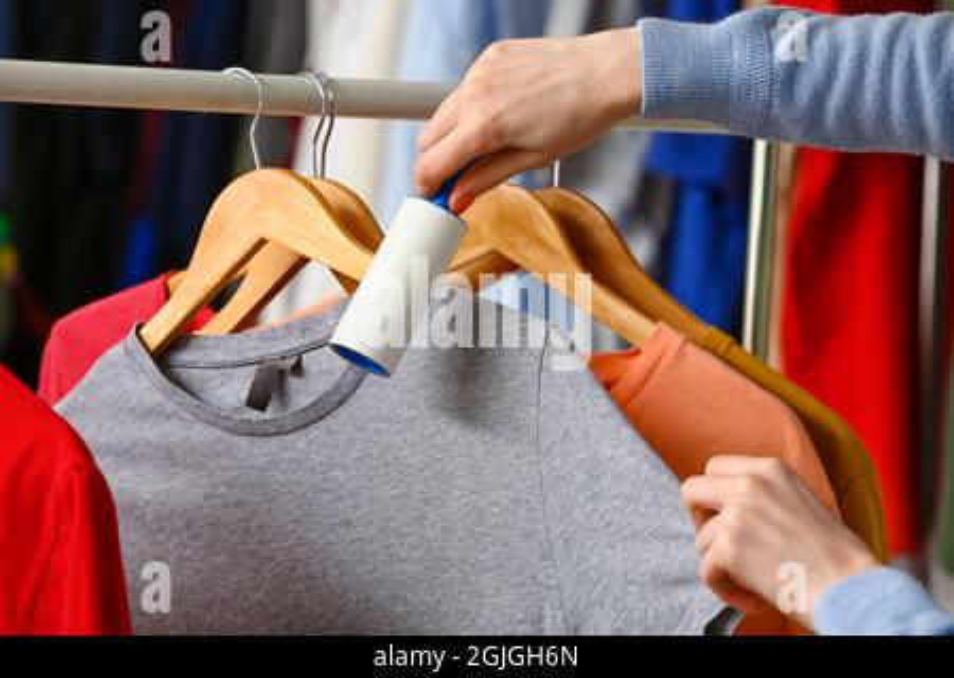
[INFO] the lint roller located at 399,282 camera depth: 1.63 metres
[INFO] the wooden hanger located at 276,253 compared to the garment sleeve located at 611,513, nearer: the garment sleeve
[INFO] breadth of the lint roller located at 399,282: 0.04 metres
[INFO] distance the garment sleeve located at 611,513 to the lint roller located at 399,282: 0.20 metres
